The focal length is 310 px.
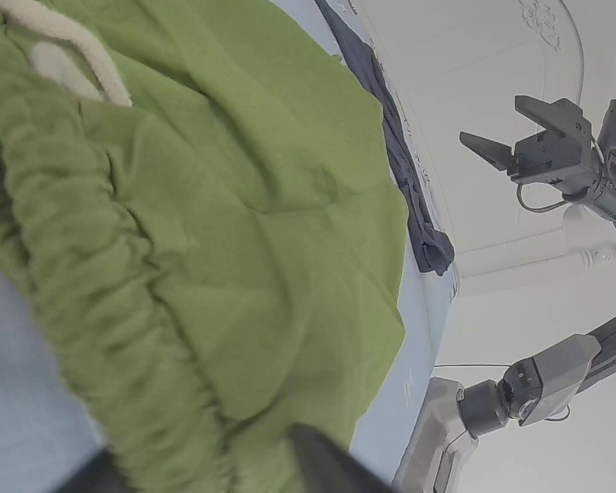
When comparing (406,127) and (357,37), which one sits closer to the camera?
(357,37)

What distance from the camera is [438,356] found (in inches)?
23.41

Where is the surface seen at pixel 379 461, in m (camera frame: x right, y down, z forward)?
(0.079, 0.201, 0.259)

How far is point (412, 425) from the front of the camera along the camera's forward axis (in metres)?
0.367

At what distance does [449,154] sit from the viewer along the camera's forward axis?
36.38 inches

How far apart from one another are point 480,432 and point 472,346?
23.6cm

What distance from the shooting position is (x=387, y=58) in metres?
0.958

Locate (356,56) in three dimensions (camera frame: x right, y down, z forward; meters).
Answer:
(0.119, -0.399, 0.608)

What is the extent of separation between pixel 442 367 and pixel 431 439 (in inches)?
8.12

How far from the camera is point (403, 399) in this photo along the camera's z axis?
13.74 inches

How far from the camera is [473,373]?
1.815 ft

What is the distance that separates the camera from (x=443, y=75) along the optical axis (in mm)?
889

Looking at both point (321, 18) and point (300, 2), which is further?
point (321, 18)

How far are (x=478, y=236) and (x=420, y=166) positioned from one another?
0.902 ft

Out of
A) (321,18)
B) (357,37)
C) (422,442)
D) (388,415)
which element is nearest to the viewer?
(388,415)

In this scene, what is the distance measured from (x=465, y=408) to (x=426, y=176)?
699 millimetres

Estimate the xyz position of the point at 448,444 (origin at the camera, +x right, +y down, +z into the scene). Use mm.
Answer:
(229, 290, 408)

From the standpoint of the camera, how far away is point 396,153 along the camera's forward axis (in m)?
0.599

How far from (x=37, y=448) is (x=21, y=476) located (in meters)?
0.010

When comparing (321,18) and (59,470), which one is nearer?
(59,470)

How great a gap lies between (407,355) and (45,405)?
15.79 inches

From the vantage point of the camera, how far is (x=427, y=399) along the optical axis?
0.459 metres

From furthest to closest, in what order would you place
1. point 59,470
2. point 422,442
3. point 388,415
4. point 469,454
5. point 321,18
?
point 321,18 > point 469,454 > point 422,442 > point 388,415 > point 59,470
